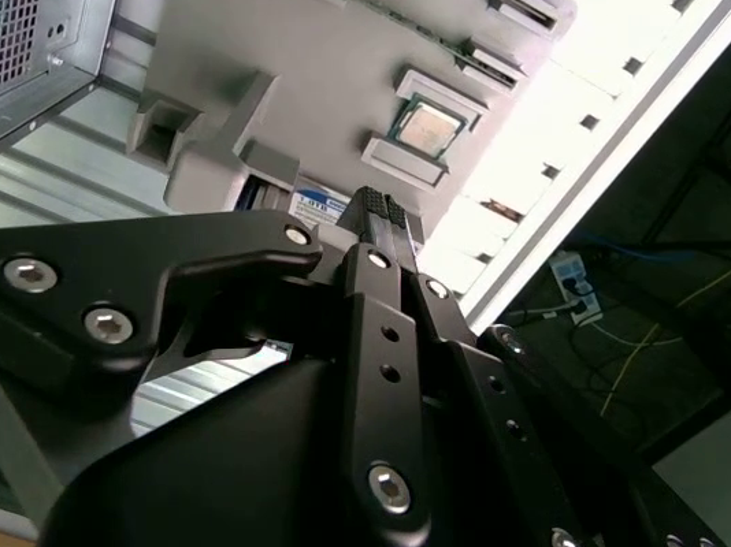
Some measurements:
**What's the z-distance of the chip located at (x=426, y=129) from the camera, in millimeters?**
342 mm

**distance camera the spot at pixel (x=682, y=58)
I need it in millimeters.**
333 mm

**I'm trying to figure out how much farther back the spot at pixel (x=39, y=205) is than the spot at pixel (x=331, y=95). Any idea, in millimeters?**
54 mm

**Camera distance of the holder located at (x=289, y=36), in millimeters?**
320 mm

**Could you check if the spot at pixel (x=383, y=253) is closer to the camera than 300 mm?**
yes

